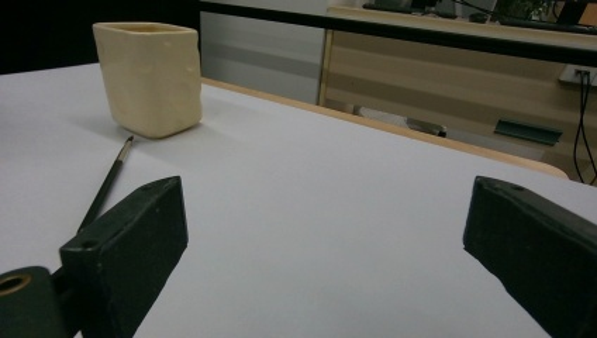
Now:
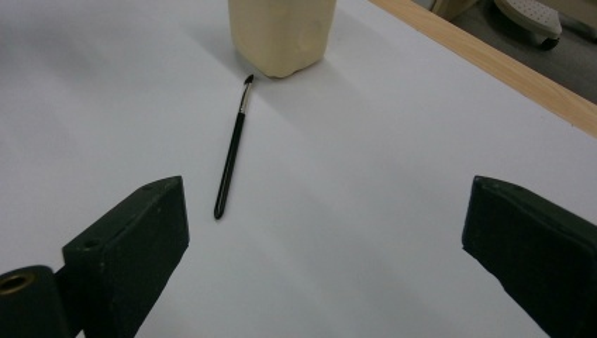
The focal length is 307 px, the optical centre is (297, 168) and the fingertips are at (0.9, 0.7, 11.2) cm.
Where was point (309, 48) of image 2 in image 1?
[182, 108]
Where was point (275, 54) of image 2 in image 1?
[152, 115]
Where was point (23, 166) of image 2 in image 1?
out of view
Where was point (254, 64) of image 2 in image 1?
[134, 130]
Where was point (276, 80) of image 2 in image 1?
[157, 140]
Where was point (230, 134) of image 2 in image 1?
[104, 177]
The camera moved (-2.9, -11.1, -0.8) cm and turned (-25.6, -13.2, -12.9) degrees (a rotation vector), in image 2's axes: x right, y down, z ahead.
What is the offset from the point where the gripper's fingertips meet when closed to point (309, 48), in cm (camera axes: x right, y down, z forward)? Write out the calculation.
In image 1: (182, 108)
Lens distortion: small
Corrected for the turn = (182, 108) rotated by (25.6, 13.2, 12.9) degrees = (277, -73)
Parallax in y = -73 - 48 = -121 px
Pixels from centre = -73 - 168 = -241 px
Depth = (focal length × move down - pixels from centre × move ahead) / parallax = (307 × (-11.1) - (-241) × (-0.8)) / (-121) = (-3407.7 - 192.8) / (-121) = -3600.5 / (-121) = 29.8 cm
Right of the camera = (x - centre x) × depth / focal length = (309 - 297) × 29.8 / 307 = 1.2 cm
Down from the camera = (y - centre y) × depth / focal length = (48 - 168) × 29.8 / 307 = -11.6 cm
From the fingertips = (right, down, depth) - fingertips = (1.2, -11.6, 29.8) - (0.9, 0.7, 11.2) = (0.3, -12.3, 18.6) cm
Between the fingers? no
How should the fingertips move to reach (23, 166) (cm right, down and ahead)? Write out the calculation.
In image 1: out of view, so can't triangulate
Depth by eye ≈ 23.3 cm
Right of the camera ≈ -21.1 cm
Down from the camera ≈ -0.1 cm
From the fingertips = (right, down, depth) - fingertips = (-21.1, -0.1, 23.3) - (0.9, 0.7, 11.2) = (-22.0, -0.8, 12.1) cm
Between the fingers? no
